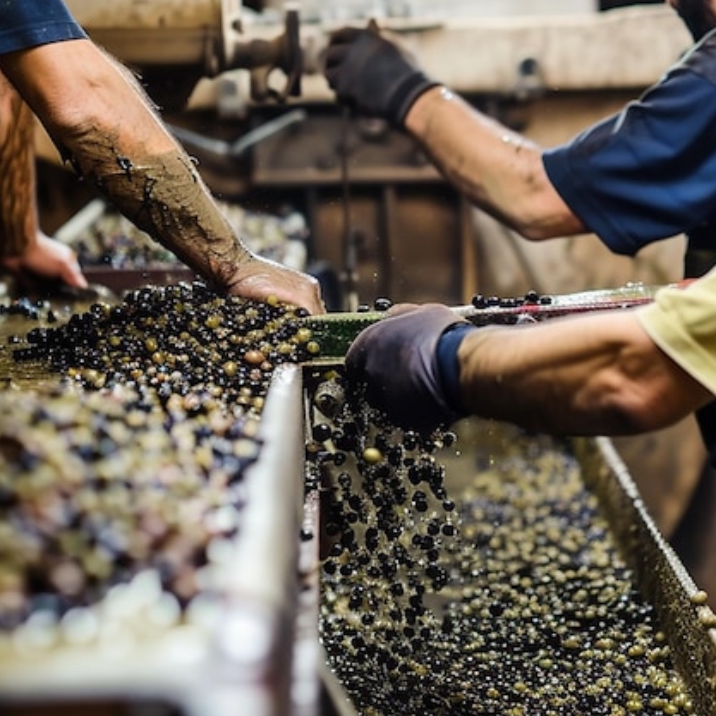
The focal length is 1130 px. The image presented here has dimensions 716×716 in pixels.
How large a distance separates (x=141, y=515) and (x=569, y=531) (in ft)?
8.88

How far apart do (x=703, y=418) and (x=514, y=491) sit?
151cm

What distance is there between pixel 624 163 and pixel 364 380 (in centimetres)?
110

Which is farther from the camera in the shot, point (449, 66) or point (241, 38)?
point (449, 66)

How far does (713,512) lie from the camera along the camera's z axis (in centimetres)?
564

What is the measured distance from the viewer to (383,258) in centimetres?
552

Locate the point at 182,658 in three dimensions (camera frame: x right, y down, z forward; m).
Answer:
(-0.15, 0.26, 0.99)

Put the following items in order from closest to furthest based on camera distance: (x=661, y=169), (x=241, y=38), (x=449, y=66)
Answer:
(x=661, y=169)
(x=241, y=38)
(x=449, y=66)

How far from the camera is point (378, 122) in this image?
17.6ft

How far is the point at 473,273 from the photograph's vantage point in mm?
5539

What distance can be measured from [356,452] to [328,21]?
3292mm

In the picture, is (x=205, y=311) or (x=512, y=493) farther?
(x=512, y=493)

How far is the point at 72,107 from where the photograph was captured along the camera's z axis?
245cm

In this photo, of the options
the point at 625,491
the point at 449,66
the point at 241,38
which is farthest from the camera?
the point at 449,66

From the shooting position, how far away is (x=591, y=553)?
139 inches

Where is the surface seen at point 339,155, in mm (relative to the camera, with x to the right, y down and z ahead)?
(-91, -978, 5417)

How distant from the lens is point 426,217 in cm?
555

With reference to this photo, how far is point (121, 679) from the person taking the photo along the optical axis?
92 centimetres

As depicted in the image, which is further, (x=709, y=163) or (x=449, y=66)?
(x=449, y=66)

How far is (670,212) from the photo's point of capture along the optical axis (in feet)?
9.56

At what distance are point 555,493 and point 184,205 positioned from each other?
2.15m

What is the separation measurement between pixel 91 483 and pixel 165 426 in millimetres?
467

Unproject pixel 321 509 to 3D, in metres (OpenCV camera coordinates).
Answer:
(-0.08, 0.33, 2.45)
